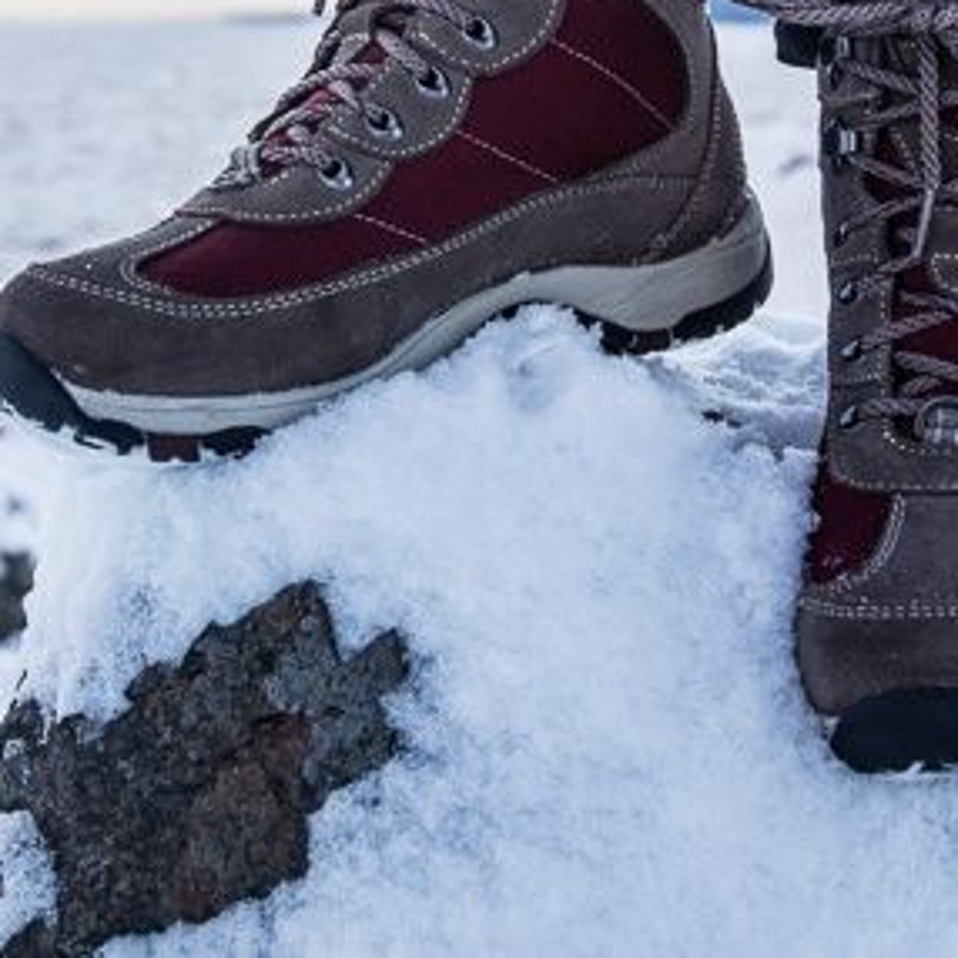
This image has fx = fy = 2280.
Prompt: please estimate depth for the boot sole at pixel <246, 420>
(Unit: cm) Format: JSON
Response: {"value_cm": 72.3}

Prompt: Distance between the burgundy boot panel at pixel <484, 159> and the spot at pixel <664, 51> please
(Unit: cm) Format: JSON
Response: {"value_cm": 8.6}

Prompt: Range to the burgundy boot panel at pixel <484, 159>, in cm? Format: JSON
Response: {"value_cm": 76.4}

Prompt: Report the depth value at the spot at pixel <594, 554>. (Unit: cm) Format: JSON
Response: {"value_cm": 73.3}

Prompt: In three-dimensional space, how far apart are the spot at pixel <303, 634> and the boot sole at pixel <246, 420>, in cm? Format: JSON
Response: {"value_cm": 7.0}

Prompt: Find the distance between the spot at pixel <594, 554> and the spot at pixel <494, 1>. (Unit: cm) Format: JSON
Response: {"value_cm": 18.9}

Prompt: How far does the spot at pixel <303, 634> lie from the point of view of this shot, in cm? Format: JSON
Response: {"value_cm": 72.1}

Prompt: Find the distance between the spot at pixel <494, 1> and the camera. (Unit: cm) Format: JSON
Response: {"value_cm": 77.4}

